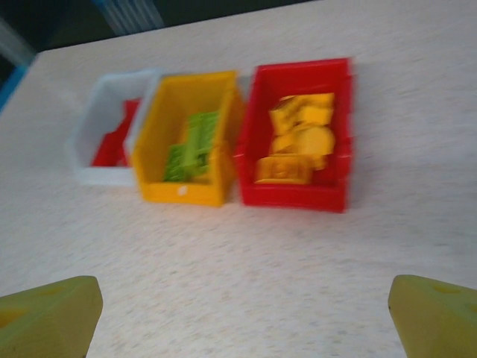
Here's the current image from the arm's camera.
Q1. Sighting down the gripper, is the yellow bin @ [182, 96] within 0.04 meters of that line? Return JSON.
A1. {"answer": false}

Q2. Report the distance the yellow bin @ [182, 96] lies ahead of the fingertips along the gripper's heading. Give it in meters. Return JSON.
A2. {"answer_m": 0.388}

